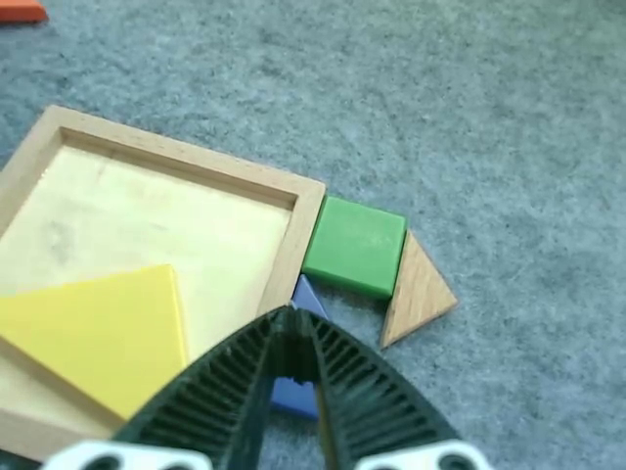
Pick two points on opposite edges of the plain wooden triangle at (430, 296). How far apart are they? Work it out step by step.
Physical size ≈ 2.4 cm
Opposite edges: (395, 288), (456, 303)
Apparent size = √((456 − 395)² + (303 − 288)²) = 63 px
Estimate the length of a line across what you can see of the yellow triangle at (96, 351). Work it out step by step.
Physical size ≈ 4.5 cm
Opposite edges: (83, 282), (108, 408)
Apparent size = √((108 − 83)² + (408 − 282)²) = 128 px
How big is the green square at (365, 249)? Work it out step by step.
Physical size ≈ 3.5 cm
Opposite edges: (313, 235), (399, 259)
Apparent size = √((399 − 313)² + (259 − 235)²) = 89 px
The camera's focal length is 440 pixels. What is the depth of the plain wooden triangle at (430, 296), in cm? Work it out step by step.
Depth = focal length × physical size ÷ apparent size = 440 × 2.4 ÷ 63 = 16.8 cm
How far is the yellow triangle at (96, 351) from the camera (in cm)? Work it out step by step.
Depth = focal length × physical size ÷ apparent size = 440 × 4.5 ÷ 128 = 15.5 cm
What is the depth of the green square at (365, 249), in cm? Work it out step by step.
Depth = focal length × physical size ÷ apparent size = 440 × 3.5 ÷ 89 = 17.3 cm
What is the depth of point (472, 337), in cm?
17.0
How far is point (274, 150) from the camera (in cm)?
19.9
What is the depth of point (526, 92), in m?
0.230
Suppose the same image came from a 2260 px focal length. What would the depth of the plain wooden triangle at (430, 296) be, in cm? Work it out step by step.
Depth = focal length × physical size ÷ apparent size = 2260 × 2.4 ÷ 63 = 86.1 cm
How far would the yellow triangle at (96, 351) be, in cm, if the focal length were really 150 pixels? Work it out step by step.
Depth = focal length × physical size ÷ apparent size = 150 × 4.5 ÷ 128 = 5.3 cm
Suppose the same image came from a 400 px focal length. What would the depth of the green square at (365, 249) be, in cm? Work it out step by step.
Depth = focal length × physical size ÷ apparent size = 400 × 3.5 ÷ 89 = 15.7 cm
